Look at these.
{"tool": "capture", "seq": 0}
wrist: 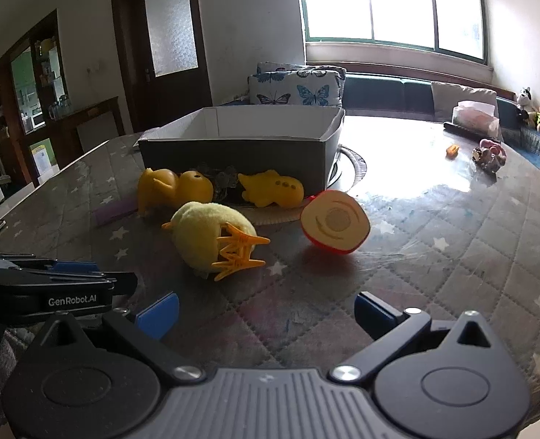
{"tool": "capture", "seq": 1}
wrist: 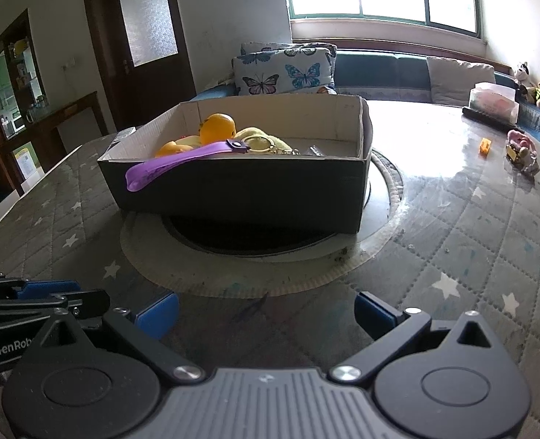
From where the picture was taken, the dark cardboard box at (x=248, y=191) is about 0.223m away.
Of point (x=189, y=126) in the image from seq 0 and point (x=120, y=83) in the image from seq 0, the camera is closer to point (x=189, y=126) in the image from seq 0.
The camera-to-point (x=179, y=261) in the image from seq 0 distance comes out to 0.241m.
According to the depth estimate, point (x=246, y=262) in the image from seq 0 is 0.204m from the camera.
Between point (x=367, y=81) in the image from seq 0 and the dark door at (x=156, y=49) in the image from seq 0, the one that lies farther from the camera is the dark door at (x=156, y=49) in the image from seq 0.
